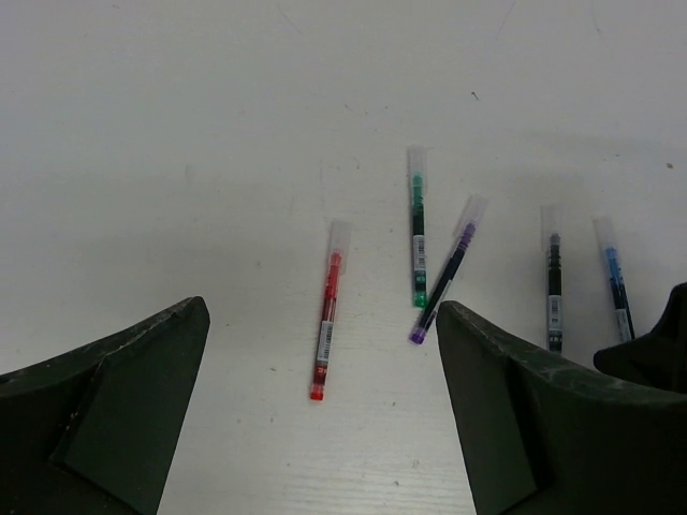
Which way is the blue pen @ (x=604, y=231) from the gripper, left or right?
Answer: Right
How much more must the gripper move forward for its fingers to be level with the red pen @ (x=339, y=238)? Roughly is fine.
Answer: 6 inches
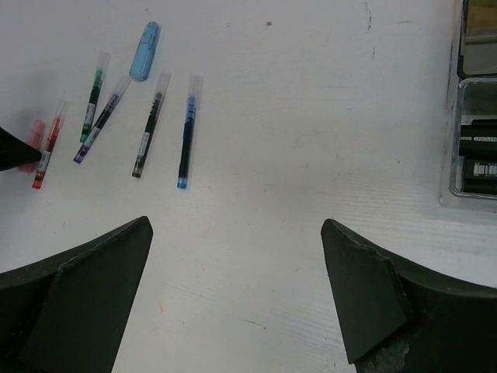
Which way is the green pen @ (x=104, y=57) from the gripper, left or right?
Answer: Left
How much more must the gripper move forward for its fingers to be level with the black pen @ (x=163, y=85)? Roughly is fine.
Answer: 11 inches
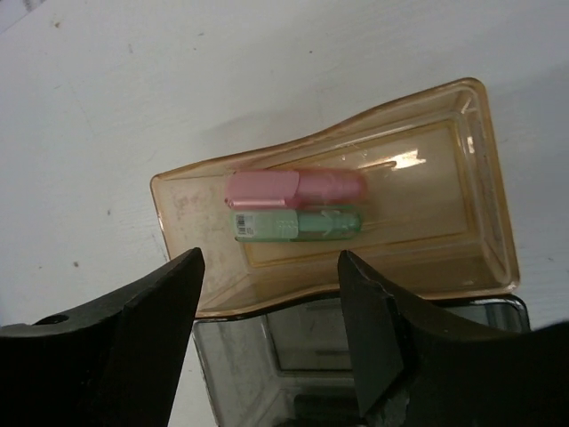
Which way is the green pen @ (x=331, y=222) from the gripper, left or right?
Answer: Right
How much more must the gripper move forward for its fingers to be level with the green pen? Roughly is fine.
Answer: 2 inches
